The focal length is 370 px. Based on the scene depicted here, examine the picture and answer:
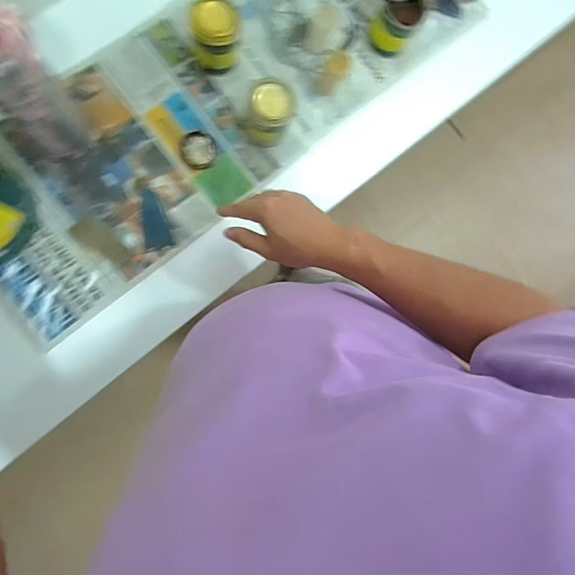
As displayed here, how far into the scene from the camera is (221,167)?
1.946 feet

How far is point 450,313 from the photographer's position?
0.358 meters

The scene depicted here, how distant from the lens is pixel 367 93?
0.641 meters

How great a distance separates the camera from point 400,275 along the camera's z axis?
0.380m

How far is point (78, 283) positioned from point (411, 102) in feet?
2.064

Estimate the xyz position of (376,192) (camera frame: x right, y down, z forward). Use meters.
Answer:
(0.338, -0.359, 1.393)

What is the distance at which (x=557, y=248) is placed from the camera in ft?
5.380

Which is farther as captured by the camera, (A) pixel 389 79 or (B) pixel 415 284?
(A) pixel 389 79

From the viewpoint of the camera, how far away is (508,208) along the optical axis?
1594 millimetres

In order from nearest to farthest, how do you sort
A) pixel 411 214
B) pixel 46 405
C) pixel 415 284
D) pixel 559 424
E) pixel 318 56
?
pixel 559 424 < pixel 415 284 < pixel 46 405 < pixel 318 56 < pixel 411 214

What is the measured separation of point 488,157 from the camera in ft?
4.973

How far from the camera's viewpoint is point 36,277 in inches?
21.12

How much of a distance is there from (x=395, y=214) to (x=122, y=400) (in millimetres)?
1196

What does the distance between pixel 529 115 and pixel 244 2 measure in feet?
4.757

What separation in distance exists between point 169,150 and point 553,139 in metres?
1.735

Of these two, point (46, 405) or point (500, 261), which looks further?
point (500, 261)

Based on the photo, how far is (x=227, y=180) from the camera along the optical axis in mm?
595

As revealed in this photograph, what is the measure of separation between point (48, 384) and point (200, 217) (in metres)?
0.336

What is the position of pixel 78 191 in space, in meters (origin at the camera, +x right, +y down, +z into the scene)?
(-0.312, -0.142, 0.549)

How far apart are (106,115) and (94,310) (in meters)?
0.296

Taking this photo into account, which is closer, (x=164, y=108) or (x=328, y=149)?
(x=164, y=108)

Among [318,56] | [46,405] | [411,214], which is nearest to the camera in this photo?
[46,405]

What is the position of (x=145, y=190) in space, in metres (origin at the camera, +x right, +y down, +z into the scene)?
(-0.218, -0.149, 0.567)
